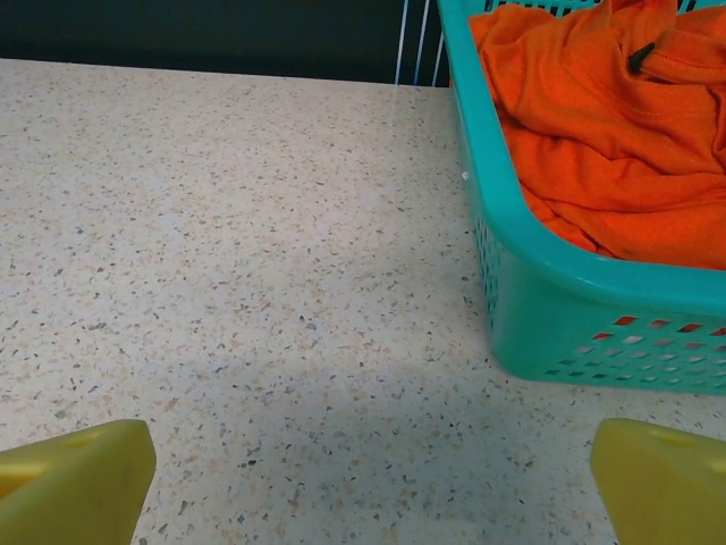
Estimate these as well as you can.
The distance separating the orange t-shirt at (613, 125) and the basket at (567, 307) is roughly 14.6 centimetres.
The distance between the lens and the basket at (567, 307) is 14.0 centimetres.
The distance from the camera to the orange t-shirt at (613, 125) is 23.3 centimetres.
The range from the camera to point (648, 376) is 18.5 centimetres.
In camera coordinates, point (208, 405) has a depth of 18.8 centimetres.
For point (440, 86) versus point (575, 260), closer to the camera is point (575, 260).
